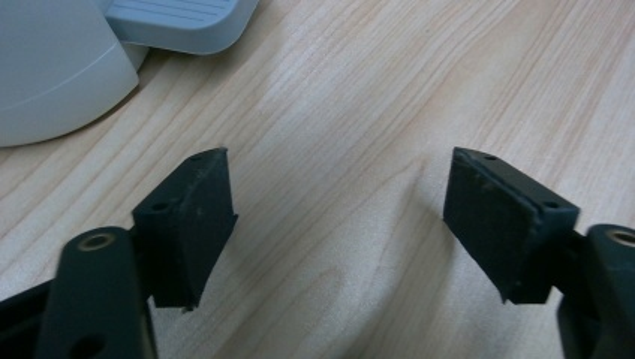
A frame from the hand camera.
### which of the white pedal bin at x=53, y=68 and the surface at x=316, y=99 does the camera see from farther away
surface at x=316, y=99

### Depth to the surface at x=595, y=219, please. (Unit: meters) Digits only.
0.107

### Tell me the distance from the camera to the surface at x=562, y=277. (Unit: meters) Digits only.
0.066

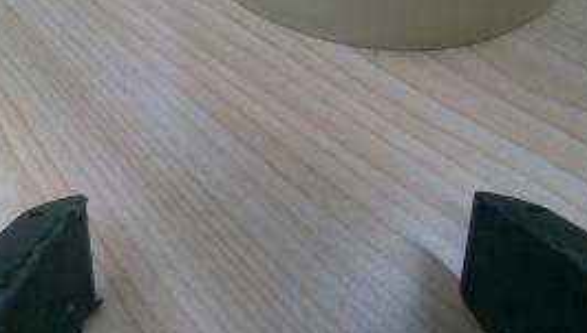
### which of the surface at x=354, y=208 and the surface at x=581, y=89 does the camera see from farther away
surface at x=581, y=89

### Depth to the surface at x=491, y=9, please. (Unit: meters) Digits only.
0.134

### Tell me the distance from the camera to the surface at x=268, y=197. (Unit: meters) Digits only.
0.112

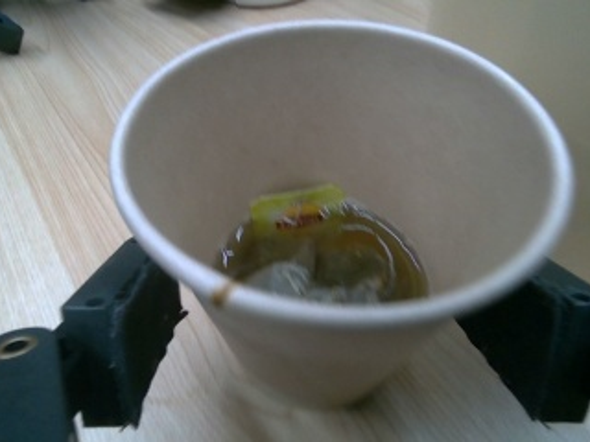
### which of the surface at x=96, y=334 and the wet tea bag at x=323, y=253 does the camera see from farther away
wet tea bag at x=323, y=253

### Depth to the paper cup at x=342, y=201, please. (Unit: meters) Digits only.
0.104

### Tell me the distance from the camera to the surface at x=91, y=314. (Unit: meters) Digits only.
0.061

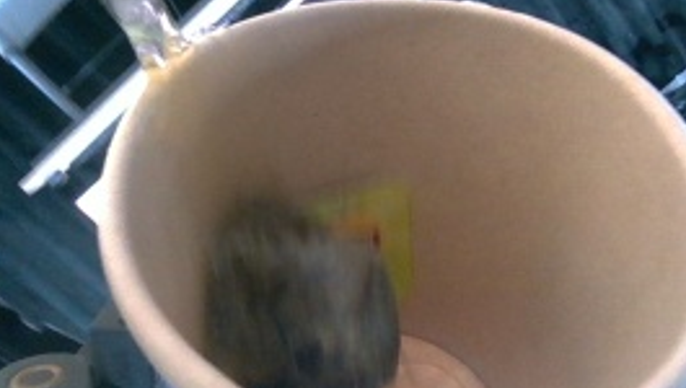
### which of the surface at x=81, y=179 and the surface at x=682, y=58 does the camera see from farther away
surface at x=682, y=58

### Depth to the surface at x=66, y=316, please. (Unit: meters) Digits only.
2.208

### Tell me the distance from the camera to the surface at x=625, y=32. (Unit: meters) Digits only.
2.276

